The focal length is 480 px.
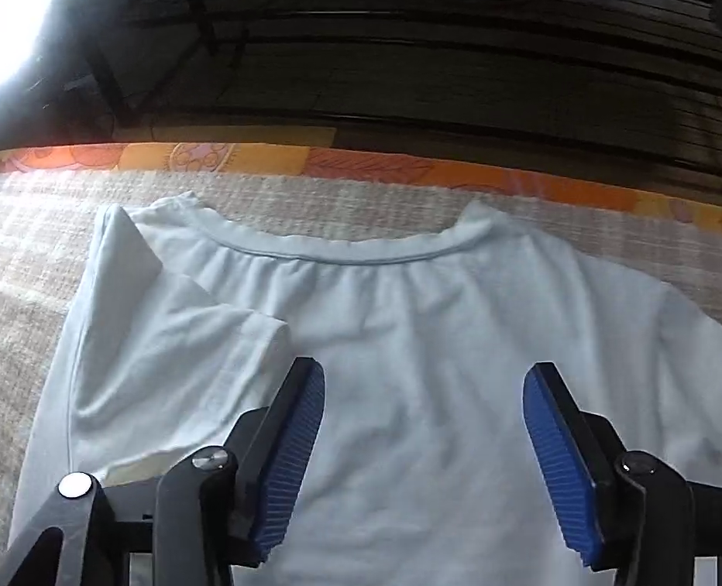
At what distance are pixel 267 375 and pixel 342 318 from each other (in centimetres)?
4.3

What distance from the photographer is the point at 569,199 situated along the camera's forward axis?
0.781ft

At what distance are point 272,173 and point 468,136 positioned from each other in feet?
1.695

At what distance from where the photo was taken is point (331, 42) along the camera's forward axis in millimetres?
875

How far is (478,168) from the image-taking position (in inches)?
10.18

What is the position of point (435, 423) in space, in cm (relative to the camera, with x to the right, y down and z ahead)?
(2.9, 5.2, 18.3)

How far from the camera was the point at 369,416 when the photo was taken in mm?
191

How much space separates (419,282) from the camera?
0.723ft

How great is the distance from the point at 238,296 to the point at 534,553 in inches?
6.86

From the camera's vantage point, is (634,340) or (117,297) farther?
(117,297)

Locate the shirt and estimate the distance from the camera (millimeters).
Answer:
(431, 403), 188 millimeters

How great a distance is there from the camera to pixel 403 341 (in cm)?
20.6

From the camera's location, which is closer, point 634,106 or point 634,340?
point 634,340

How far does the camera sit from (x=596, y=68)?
75.2 cm

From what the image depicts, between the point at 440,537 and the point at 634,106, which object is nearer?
the point at 440,537

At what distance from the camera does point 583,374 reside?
17.9 centimetres

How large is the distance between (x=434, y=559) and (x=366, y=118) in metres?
0.693

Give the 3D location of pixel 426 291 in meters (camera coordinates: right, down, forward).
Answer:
(0.030, -0.001, 0.217)

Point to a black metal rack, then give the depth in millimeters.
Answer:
(492, 47), 804 millimeters
